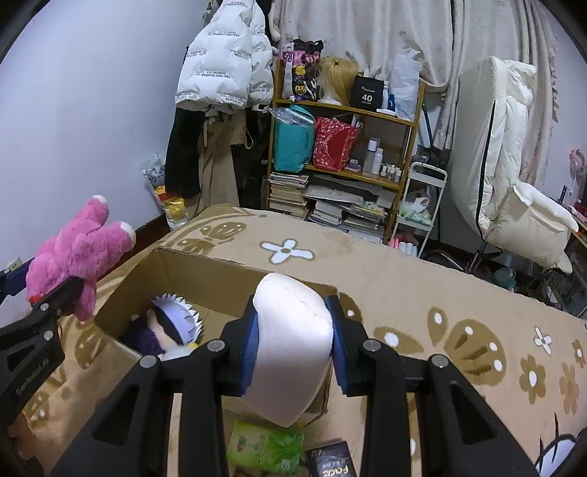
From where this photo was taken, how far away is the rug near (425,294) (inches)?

16.2 in

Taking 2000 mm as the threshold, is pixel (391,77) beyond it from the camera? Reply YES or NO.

NO

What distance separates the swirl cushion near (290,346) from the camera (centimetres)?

9.5 cm

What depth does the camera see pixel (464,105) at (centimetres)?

70.2 cm

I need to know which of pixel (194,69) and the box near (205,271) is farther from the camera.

pixel (194,69)

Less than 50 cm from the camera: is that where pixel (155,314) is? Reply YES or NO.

YES

